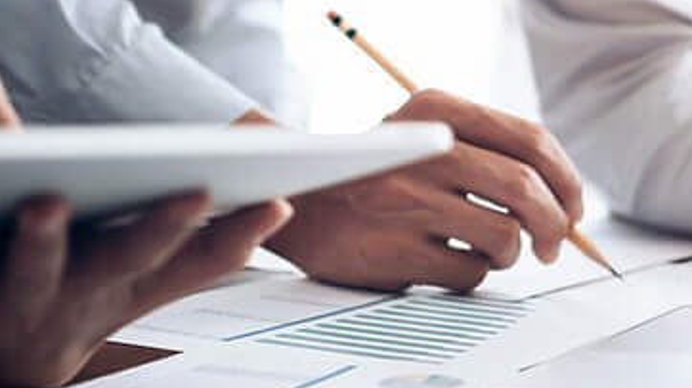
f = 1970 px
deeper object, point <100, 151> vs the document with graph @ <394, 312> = document with graph @ <394, 312>
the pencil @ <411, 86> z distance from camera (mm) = 960
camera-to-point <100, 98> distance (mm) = 1005
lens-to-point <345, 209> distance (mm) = 893
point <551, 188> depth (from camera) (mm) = 886
